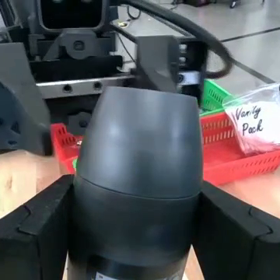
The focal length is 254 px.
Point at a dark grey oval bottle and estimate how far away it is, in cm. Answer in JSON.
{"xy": [137, 175], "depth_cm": 7.1}
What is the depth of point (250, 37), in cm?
316.6
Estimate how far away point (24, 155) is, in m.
0.509
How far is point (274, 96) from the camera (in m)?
0.351
